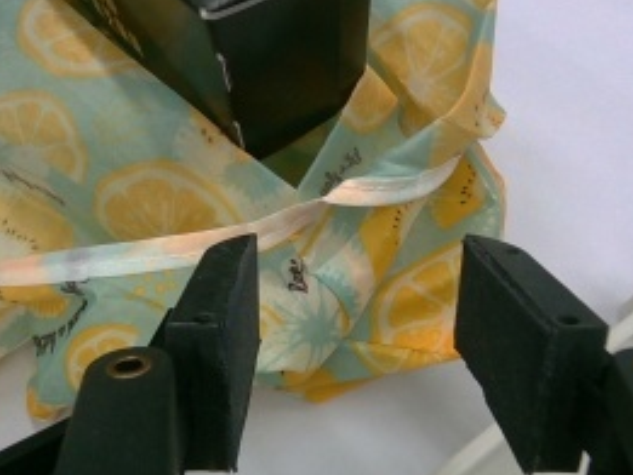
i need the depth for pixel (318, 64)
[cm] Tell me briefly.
Estimated at 13.2cm.
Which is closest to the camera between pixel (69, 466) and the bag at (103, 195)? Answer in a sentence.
The closer one is pixel (69, 466).
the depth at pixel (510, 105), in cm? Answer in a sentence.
The camera is 27.0cm from pixel (510, 105).
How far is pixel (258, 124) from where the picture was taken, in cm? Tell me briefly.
About 13.2cm from the camera.
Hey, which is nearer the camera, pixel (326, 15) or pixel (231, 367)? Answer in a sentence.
It's pixel (231, 367).
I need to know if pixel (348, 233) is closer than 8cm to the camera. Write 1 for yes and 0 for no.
0
